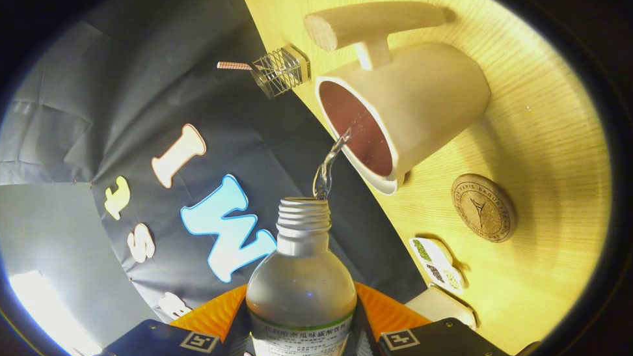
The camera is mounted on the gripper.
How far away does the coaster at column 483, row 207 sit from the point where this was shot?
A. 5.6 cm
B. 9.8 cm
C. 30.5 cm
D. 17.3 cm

D. 17.3 cm

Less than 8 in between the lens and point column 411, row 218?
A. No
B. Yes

A. No

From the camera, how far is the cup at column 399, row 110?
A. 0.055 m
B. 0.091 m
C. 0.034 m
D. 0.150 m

B. 0.091 m

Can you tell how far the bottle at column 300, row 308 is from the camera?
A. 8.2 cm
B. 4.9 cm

A. 8.2 cm

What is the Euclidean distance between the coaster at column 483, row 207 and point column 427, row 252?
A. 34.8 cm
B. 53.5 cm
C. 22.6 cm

C. 22.6 cm

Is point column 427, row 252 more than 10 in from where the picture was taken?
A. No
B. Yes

B. Yes

